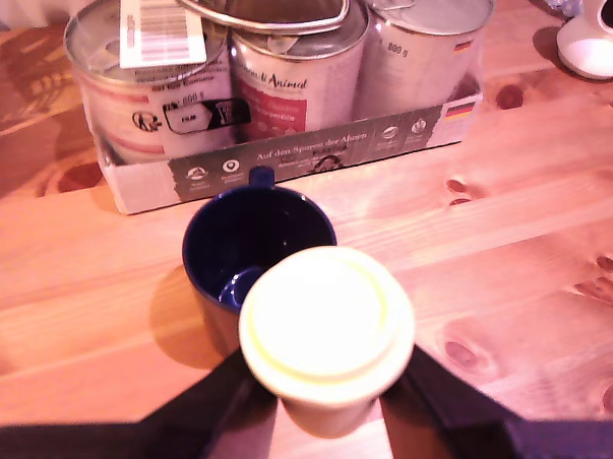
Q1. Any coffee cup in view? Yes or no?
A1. yes

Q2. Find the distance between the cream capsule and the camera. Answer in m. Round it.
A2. about 0.09 meters

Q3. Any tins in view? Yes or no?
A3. yes

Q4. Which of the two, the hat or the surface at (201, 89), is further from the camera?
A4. hat not visible

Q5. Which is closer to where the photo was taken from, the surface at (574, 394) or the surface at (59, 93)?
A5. the surface at (574, 394)

